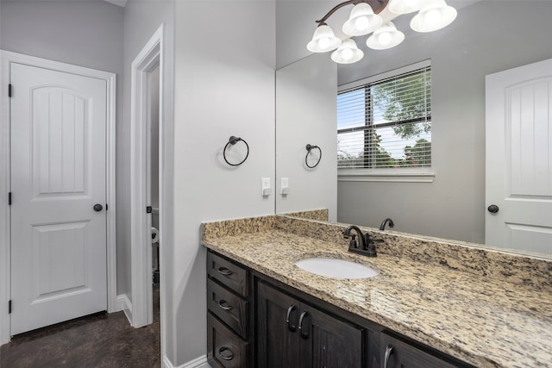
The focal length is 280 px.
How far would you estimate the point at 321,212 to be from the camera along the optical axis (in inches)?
70.9

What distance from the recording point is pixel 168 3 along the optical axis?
161cm

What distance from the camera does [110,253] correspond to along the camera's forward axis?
249 cm

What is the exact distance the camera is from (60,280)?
2.28 meters

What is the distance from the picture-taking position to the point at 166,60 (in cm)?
164

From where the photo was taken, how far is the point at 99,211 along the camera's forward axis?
244 cm

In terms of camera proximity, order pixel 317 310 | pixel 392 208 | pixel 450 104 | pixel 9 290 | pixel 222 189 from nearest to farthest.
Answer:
1. pixel 317 310
2. pixel 450 104
3. pixel 392 208
4. pixel 222 189
5. pixel 9 290

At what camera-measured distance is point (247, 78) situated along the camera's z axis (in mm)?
1865

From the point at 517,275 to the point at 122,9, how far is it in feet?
11.0

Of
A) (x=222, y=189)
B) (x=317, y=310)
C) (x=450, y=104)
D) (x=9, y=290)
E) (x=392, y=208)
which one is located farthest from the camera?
(x=9, y=290)

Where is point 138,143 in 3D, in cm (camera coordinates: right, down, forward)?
(-109, -32, 221)

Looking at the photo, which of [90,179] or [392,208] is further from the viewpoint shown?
[90,179]

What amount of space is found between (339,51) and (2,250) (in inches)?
106

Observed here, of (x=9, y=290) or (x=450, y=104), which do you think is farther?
(x=9, y=290)

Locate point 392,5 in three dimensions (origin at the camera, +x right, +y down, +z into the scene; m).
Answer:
(0.53, -0.82, 1.27)

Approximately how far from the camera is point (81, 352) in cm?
192

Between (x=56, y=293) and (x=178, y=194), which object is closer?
(x=178, y=194)

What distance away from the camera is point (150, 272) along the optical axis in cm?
229

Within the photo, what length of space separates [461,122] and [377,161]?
16.2 inches

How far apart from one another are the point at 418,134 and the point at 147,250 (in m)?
2.10

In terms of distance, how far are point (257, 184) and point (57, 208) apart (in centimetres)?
169

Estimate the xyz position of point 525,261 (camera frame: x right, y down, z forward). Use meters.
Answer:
(0.90, 0.28, 1.00)

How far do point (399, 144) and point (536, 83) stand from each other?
0.52 metres
